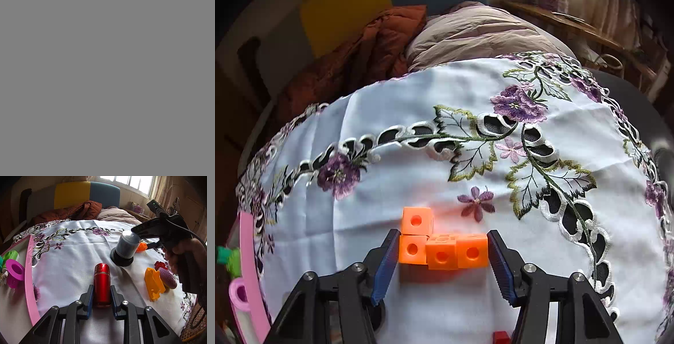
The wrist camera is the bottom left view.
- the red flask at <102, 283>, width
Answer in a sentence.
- The red flask at <102, 283> has a width of 2.5 centimeters.
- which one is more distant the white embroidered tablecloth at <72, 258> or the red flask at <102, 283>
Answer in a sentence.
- Comparing the red flask at <102, 283> and the white embroidered tablecloth at <72, 258>, the more distant object is the white embroidered tablecloth.
